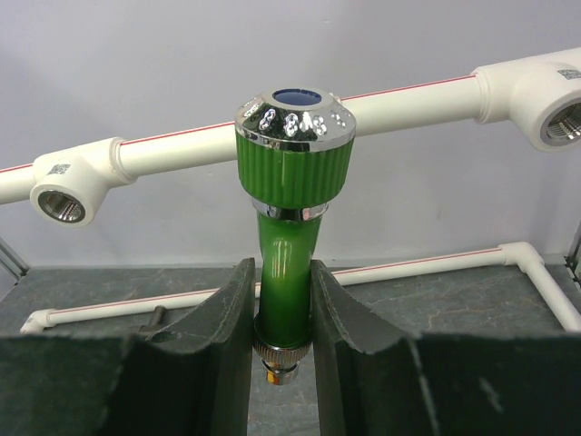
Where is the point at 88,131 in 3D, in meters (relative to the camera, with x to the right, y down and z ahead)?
(-0.339, -0.148, 0.594)

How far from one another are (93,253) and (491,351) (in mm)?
908

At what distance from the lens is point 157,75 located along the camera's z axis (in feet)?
1.677

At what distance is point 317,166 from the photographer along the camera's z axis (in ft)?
0.327

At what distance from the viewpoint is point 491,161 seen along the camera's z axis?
0.501m

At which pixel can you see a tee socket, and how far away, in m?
[62,204], 0.228 m

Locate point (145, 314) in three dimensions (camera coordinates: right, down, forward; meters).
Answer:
(-0.264, 0.177, 0.650)

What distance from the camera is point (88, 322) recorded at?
669 mm

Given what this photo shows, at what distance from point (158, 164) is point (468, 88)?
0.196m

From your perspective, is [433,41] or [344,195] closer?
[433,41]

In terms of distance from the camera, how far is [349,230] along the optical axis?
2.061 feet

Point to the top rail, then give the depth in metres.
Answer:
[182, 144], 0.227 metres

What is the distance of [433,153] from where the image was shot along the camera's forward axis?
1.674 feet

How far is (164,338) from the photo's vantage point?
0.072 metres

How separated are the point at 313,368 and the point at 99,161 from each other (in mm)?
404

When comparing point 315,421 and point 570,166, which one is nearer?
point 315,421

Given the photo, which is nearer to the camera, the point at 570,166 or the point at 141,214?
the point at 570,166

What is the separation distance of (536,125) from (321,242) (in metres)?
0.486

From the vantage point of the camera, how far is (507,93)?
0.191 m
